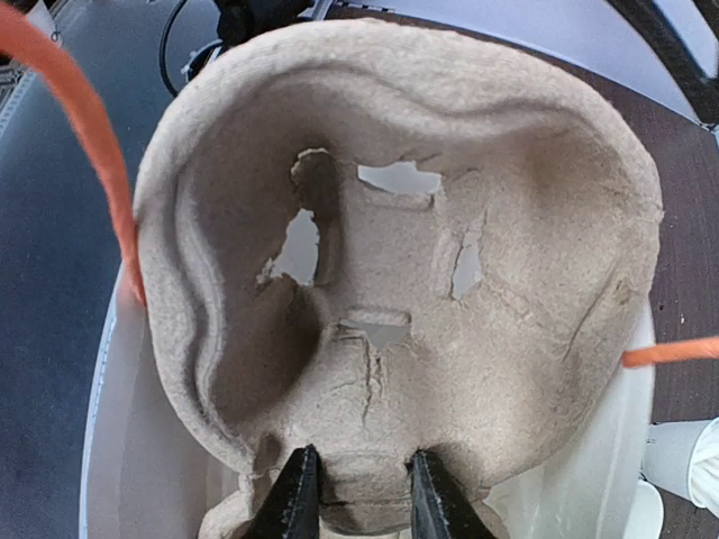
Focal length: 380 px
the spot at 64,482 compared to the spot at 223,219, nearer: the spot at 223,219
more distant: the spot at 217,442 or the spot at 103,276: the spot at 103,276
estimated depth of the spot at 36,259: 0.33m
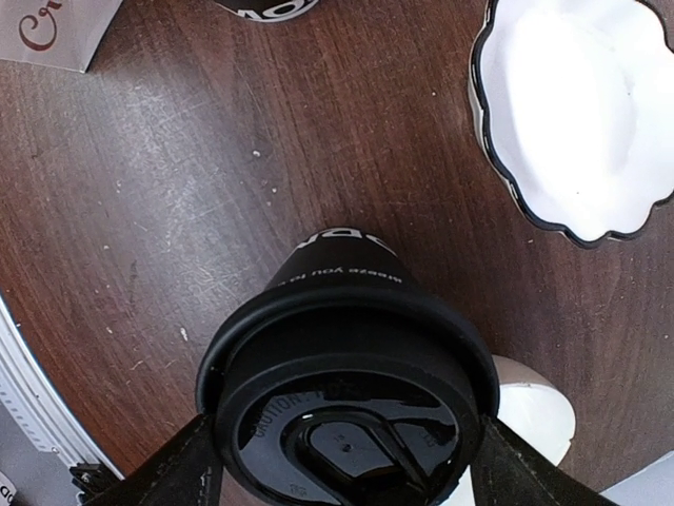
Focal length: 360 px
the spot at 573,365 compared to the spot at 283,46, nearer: the spot at 283,46
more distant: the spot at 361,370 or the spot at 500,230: the spot at 500,230
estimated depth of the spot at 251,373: 0.08m
